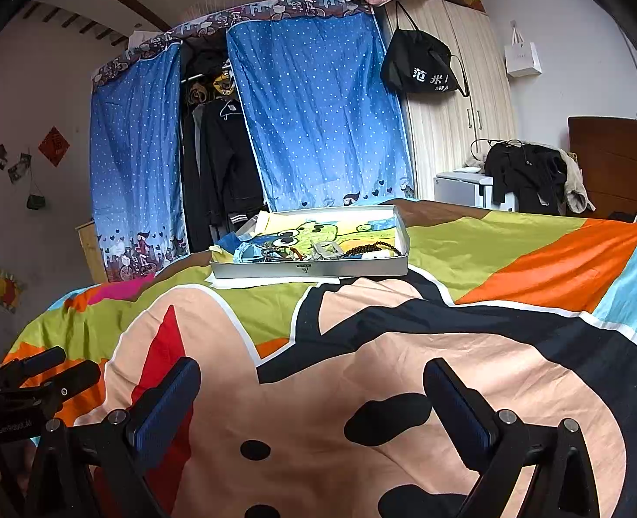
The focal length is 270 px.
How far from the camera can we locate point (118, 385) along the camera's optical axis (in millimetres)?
281

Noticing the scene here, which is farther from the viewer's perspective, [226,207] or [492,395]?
[226,207]

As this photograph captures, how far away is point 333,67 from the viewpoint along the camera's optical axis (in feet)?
3.09

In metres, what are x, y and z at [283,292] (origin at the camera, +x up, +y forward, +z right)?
(-0.052, 0.407, -0.055)

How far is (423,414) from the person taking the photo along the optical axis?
0.760ft

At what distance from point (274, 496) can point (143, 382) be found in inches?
10.38

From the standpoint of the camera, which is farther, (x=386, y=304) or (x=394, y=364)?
(x=386, y=304)

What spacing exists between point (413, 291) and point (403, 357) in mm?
135

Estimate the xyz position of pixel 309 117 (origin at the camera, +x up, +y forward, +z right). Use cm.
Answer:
(60.7, 102.7, -3.4)

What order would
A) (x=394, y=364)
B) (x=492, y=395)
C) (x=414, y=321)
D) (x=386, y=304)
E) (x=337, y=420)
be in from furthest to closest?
(x=386, y=304) → (x=414, y=321) → (x=394, y=364) → (x=337, y=420) → (x=492, y=395)

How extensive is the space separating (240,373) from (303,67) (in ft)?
3.85

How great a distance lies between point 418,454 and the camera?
186 millimetres

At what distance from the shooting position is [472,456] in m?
0.06

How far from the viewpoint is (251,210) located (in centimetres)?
125.7

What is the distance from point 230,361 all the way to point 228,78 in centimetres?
121.6

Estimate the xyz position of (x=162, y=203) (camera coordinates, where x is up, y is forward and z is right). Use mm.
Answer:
(272, 1065, -715)

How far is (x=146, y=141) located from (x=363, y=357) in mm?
1291

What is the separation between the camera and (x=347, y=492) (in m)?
0.15

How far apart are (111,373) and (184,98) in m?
1.20

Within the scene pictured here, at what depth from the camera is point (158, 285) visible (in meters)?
0.48

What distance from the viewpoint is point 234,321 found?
1.244 feet

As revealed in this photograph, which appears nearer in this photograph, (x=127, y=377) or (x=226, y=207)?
(x=127, y=377)

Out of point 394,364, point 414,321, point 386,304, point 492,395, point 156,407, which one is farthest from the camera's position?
point 386,304
